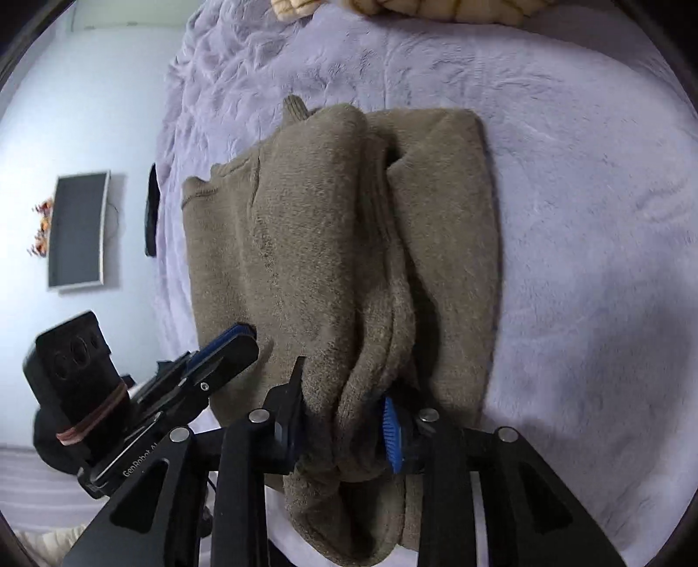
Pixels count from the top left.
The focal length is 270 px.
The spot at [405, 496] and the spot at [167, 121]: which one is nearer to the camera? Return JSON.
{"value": "spot at [405, 496]"}
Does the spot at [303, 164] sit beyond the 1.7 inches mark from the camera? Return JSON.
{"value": true}
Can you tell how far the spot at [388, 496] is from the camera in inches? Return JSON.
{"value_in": 4.0}
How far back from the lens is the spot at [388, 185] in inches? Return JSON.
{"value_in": 3.5}
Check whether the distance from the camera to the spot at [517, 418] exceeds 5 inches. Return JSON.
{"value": false}
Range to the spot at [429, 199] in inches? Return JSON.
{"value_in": 3.3}
